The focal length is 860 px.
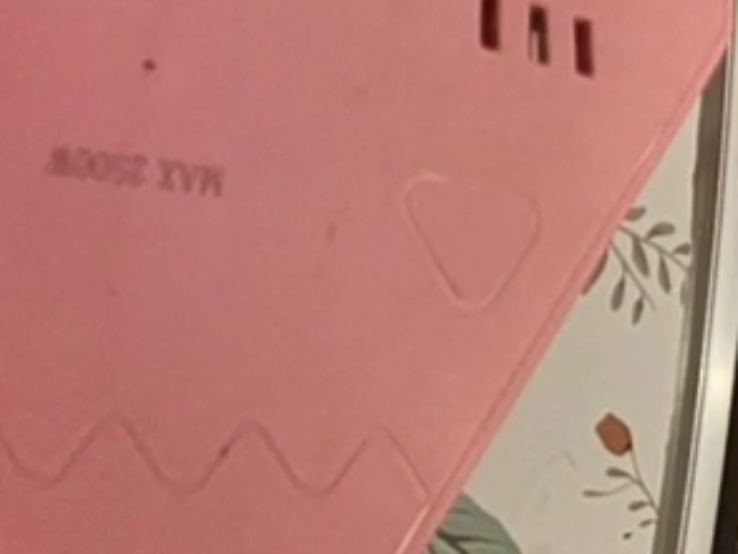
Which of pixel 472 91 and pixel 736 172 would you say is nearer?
pixel 472 91

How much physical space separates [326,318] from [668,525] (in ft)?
0.323

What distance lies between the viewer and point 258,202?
0.077m

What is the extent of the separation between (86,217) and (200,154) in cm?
1.2

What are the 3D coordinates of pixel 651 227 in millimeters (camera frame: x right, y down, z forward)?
(49, -9, 143)

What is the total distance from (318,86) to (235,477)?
0.037 m

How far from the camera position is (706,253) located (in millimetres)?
149

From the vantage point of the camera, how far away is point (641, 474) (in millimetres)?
142

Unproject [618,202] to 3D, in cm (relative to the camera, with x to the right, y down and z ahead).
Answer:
(2.8, -0.8, 9.3)

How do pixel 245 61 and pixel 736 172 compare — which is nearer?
pixel 245 61

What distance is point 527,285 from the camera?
0.283 feet

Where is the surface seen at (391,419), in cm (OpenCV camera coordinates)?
(0.2, 1.3, 7.8)

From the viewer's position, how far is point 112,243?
0.235 ft

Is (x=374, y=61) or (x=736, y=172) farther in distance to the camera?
(x=736, y=172)

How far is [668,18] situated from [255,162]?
58mm

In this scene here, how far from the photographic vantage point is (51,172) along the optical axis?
0.070 m

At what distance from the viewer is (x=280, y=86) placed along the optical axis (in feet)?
0.263

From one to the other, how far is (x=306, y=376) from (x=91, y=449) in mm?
20

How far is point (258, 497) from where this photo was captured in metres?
0.071

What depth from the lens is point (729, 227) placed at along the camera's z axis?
0.499 ft

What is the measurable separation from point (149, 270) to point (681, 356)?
0.105 m
